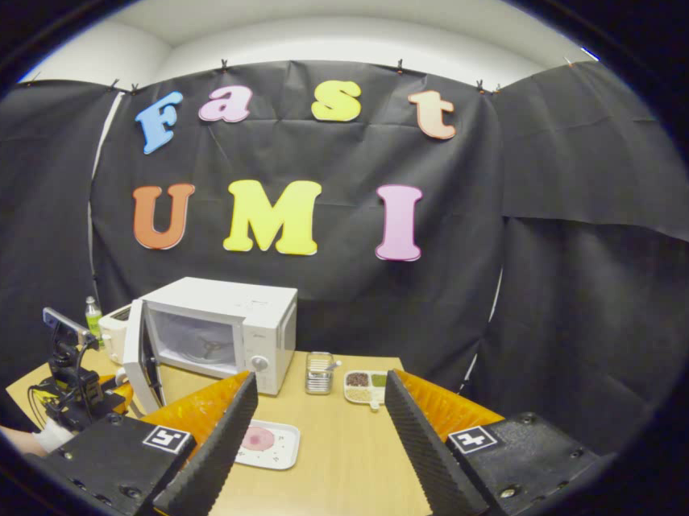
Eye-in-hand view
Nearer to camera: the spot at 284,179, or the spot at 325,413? the spot at 325,413
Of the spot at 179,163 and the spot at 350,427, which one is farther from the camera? the spot at 179,163
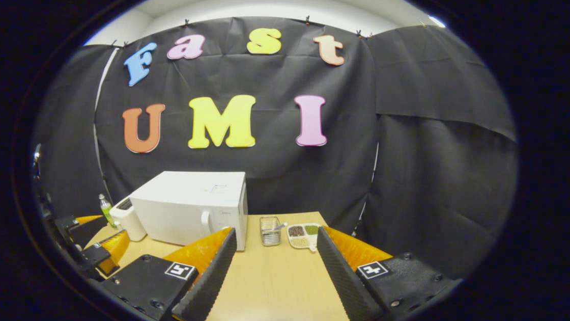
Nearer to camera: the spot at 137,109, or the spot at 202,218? the spot at 202,218
